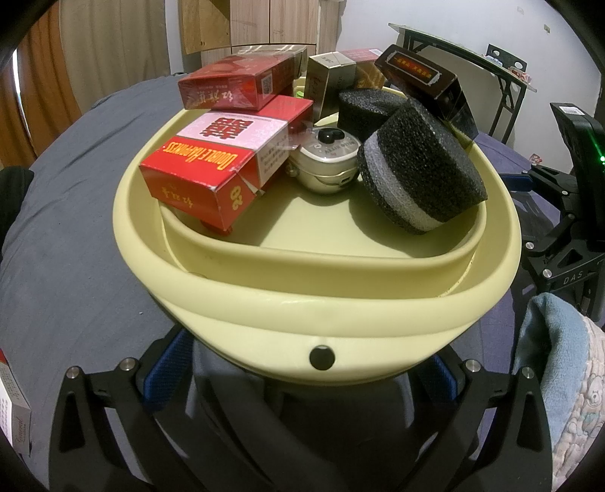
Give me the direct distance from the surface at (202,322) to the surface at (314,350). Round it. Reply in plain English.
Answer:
Roughly 4 centimetres in a straight line.
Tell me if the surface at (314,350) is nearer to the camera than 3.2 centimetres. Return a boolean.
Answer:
False
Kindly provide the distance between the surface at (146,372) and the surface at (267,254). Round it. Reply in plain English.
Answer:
It's about 6 centimetres.
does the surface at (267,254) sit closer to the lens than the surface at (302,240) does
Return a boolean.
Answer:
True
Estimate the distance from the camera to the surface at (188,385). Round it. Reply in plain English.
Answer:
It's 8 centimetres away.
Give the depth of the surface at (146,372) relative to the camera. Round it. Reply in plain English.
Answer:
I'd estimate 6 centimetres.
